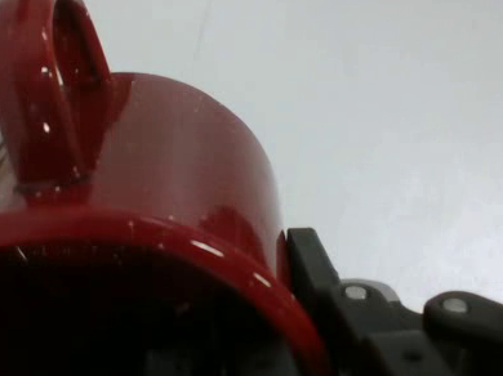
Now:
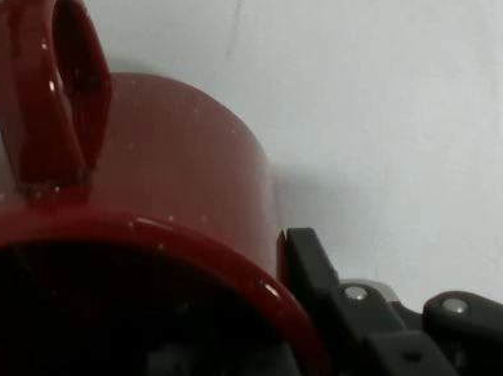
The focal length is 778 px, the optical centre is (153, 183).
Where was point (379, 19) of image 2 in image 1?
[280, 41]
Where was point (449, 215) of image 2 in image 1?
[326, 160]
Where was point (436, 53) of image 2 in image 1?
[314, 61]
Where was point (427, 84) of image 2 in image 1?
[309, 79]
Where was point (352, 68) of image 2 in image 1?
[265, 69]
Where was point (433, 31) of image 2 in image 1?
[312, 49]
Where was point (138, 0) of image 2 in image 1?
[140, 24]
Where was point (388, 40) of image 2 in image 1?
[286, 53]
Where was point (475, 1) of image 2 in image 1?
[335, 33]
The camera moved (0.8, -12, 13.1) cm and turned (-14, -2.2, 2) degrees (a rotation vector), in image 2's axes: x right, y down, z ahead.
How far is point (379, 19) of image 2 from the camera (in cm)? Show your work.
Same point in image 1: (280, 41)
Lens distortion: small
With the camera's turn undone = (280, 41) rotated by (14, 2.2, -2) degrees = (314, -176)
Shift in y = -176 - 19 = -195 px
Pixels from centre = -176 - 183 = -359 px
Depth = (focal length × move down - pixels from centre × move ahead) / shift = (778 × (-12) - (-359) × 13.1) / (-195) = (-9336 - (-4702.9)) / (-195) = -4633.1 / (-195) = 23.8 cm
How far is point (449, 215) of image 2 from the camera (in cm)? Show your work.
Same point in image 1: (326, 160)
Lens distortion: small
With the camera's turn undone = (326, 160) rotated by (14, 2.2, -2) degrees = (361, -44)
Shift in y = -44 - 215 = -259 px
Pixels from centre = -44 - 183 = -227 px
Depth = (focal length × move down - pixels from centre × move ahead) / shift = (778 × (-12) - (-227) × 13.1) / (-259) = (-9336 - (-2973.7)) / (-259) = -6362.3 / (-259) = 24.6 cm
